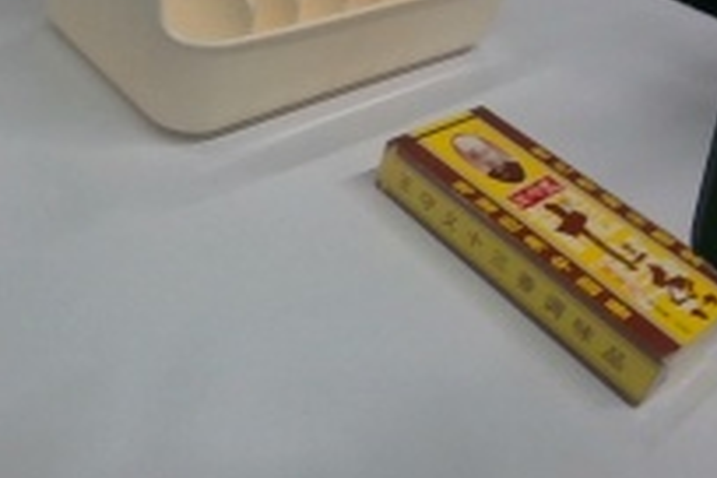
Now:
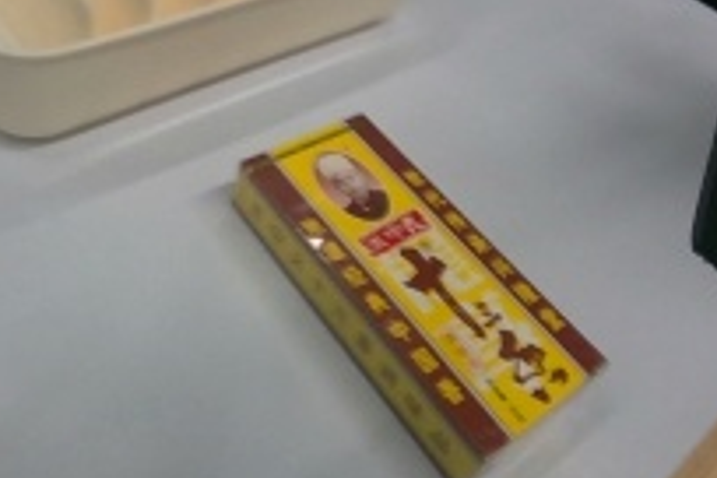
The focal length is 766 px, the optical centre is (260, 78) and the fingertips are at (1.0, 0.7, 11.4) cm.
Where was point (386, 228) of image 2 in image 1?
[528, 189]
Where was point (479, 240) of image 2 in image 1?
[610, 198]
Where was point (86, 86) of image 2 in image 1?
[244, 82]
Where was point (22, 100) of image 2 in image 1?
[193, 92]
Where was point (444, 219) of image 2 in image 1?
[576, 183]
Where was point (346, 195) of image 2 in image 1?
[485, 164]
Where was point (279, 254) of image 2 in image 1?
[429, 220]
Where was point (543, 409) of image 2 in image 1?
[703, 324]
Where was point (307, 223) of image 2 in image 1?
[458, 184]
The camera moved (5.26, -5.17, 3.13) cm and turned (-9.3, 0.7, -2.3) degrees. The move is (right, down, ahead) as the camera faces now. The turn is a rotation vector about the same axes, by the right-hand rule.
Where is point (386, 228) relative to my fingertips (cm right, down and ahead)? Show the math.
Same point in image 1: (528, 189)
Lens distortion: small
With the camera's turn undone = (528, 189) rotated by (9.3, -0.7, 2.3) degrees = (512, 74)
Shift in y = 74 - 228 = -154 px
Pixels from centre = 74 - 78 = -4 px
Depth = (focal length × move down - pixels from centre × move ahead) / shift = (766 × (-5.17) - (-4) × 3.13) / (-154) = (-3960.22 - (-12.52)) / (-154) = -3947.7 / (-154) = 25.6 cm
Right of the camera = (x - centre x) × depth / focal length = (386 - 260) × 25.6 / 766 = 4.2 cm
Down from the camera = (y - centre y) × depth / focal length = (228 - 78) × 25.6 / 766 = 5.0 cm
From the fingertips = (right, down, depth) - fingertips = (4.2, 5.0, 25.6) - (1.0, 0.7, 11.4) = (3.2, 4.3, 14.2) cm
Is that point where the fingertips would close? no
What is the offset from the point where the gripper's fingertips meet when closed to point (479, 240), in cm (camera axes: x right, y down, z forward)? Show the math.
Same point in image 1: (610, 198)
Lens distortion: small
With the camera's turn undone = (610, 198) rotated by (9.3, -0.7, 2.3) degrees = (592, 86)
Shift in y = 86 - 240 = -154 px
Pixels from centre = 86 - 78 = 8 px
Depth = (focal length × move down - pixels from centre × move ahead) / shift = (766 × (-5.17) - 8 × 3.13) / (-154) = (-3960.22 - 25.04) / (-154) = -3985.26 / (-154) = 25.9 cm
Right of the camera = (x - centre x) × depth / focal length = (479 - 260) × 25.9 / 766 = 7.4 cm
Down from the camera = (y - centre y) × depth / focal length = (240 - 78) × 25.9 / 766 = 5.5 cm
From the fingertips = (right, down, depth) - fingertips = (7.4, 5.5, 25.9) - (1.0, 0.7, 11.4) = (6.4, 4.8, 14.5) cm
Is that point where the fingertips would close? no
